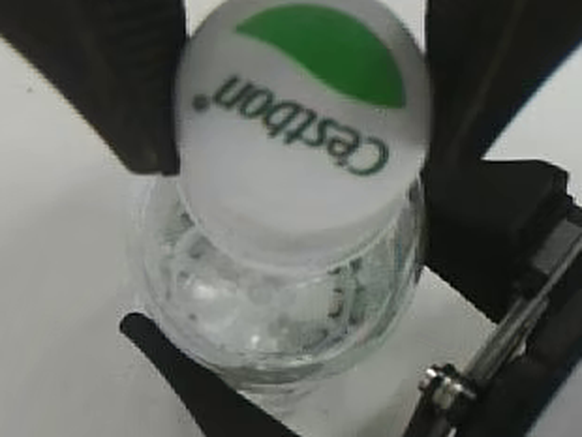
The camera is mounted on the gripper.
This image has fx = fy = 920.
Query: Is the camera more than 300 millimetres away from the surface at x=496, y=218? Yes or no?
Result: no
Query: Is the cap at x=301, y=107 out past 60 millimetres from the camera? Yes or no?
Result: yes
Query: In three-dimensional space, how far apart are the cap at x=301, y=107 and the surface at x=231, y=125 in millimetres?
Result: 8 millimetres
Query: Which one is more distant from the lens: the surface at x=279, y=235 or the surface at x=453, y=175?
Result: the surface at x=453, y=175
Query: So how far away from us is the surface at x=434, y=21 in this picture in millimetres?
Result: 113 millimetres
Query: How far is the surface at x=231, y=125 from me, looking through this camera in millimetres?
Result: 101 millimetres
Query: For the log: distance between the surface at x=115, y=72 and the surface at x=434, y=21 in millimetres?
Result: 41 millimetres
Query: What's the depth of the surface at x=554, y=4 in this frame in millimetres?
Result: 81 millimetres
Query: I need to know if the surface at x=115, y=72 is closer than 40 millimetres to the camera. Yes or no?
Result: no
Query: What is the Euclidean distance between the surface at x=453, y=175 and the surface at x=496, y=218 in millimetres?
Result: 15 millimetres
